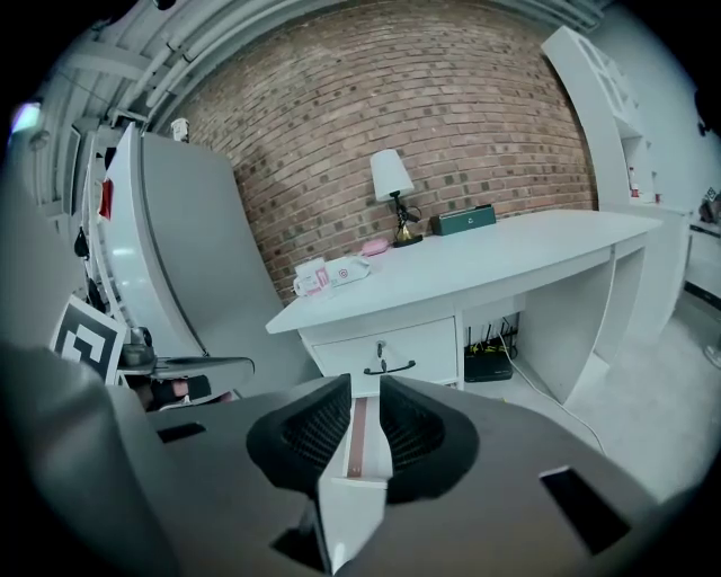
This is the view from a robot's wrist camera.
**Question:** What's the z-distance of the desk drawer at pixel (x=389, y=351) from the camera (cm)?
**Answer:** 36.3 centimetres

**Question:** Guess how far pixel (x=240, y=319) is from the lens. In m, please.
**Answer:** 0.639 metres

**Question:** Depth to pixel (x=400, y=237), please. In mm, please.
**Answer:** 747 millimetres

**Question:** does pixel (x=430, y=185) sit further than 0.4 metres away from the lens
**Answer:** yes

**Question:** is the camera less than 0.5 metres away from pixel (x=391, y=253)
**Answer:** no

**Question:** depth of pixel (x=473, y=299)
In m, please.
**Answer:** 0.306 metres

